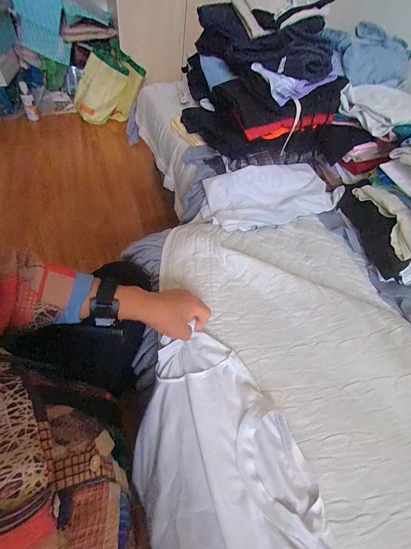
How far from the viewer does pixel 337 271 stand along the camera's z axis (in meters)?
0.564

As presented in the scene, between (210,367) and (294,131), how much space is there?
59.7 centimetres

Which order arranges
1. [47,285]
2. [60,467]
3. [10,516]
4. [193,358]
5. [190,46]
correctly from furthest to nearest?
[190,46] → [193,358] → [47,285] → [60,467] → [10,516]

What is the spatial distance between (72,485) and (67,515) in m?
0.021

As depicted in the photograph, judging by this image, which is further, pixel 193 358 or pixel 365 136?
pixel 365 136

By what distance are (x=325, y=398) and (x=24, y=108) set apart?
2219mm

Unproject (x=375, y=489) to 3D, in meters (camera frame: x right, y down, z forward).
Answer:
(0.232, 0.292, 0.354)

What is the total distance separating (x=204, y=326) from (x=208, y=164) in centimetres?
50.6

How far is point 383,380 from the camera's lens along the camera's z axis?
0.435 metres

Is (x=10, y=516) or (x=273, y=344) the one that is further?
(x=273, y=344)

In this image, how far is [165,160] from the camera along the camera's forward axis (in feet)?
3.301

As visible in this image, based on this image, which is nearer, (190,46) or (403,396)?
(403,396)

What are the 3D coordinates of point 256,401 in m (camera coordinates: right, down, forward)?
(0.074, 0.185, 0.381)

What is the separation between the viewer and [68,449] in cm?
26.2

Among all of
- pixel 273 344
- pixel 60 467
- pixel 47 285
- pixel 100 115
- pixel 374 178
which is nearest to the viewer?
pixel 60 467

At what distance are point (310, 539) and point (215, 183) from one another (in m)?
0.659

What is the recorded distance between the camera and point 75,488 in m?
0.242

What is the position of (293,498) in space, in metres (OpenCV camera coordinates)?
(0.109, 0.278, 0.324)

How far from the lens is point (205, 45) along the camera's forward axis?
28.36 inches

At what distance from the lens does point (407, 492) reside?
1.182 feet

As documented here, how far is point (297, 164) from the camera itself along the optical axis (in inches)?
27.98

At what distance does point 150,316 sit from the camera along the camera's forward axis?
375mm

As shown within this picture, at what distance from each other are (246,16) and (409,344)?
88.4 cm
